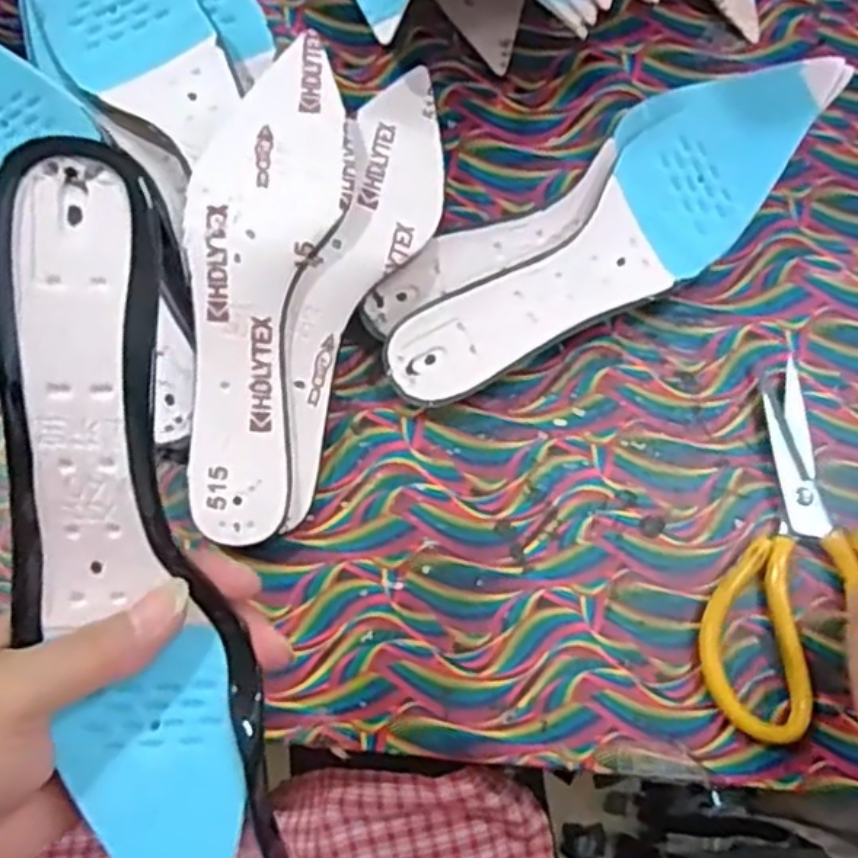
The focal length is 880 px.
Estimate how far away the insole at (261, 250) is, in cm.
42.9
